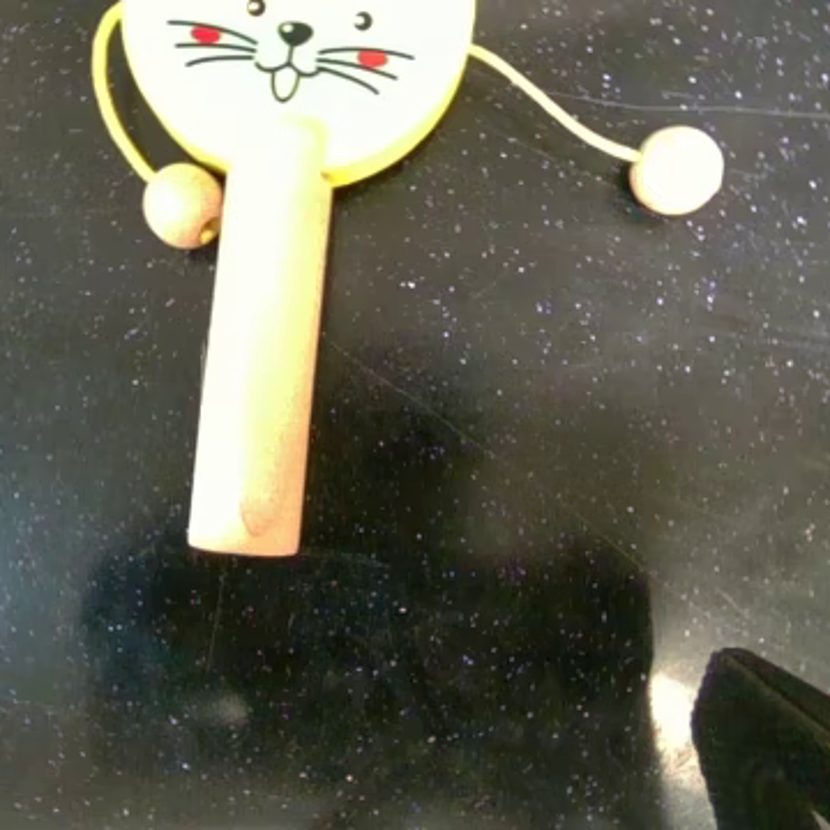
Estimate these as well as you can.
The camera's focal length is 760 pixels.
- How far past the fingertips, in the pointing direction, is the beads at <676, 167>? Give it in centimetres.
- 3.6 centimetres in the pointing direction.
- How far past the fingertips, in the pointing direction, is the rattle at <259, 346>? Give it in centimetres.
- 1.9 centimetres in the pointing direction.
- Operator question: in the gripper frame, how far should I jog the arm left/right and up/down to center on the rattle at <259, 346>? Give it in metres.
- Go 0.012 metres to the left and 0.036 metres up.
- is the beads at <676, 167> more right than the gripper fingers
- Yes.
